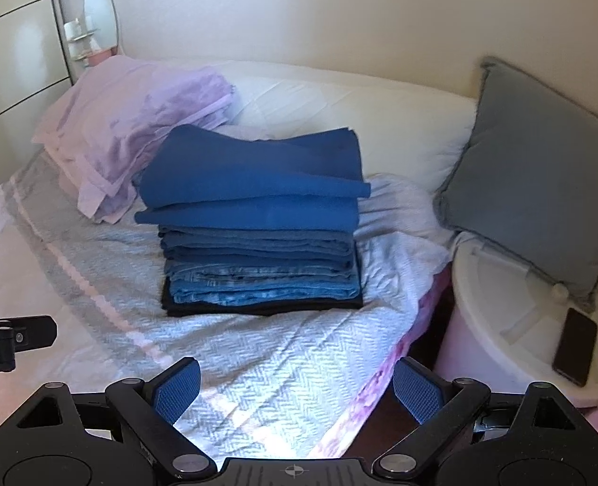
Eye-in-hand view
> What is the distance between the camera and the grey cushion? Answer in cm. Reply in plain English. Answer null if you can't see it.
Somewhere near 56.6 cm.
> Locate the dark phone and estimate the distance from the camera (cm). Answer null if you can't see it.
574,345, 45.6 cm
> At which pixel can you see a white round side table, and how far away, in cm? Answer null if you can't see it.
531,290, 57.9 cm
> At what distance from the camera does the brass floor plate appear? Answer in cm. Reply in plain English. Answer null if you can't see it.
null
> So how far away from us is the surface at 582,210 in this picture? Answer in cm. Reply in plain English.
About 52.4 cm.
